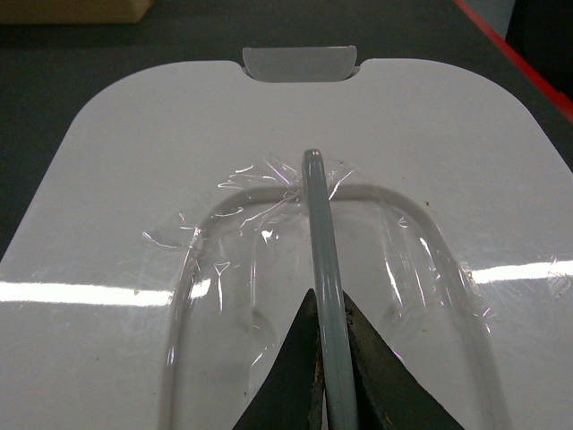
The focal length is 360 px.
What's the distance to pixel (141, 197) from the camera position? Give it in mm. ~145 millimeters
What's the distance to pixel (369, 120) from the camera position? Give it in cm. ~17.4 centimeters
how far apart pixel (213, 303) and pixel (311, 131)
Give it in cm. ~9.1 centimeters
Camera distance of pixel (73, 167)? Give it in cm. ~15.5 centimeters
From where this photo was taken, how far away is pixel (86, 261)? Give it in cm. ~12.7 centimeters
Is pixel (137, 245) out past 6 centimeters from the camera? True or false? true
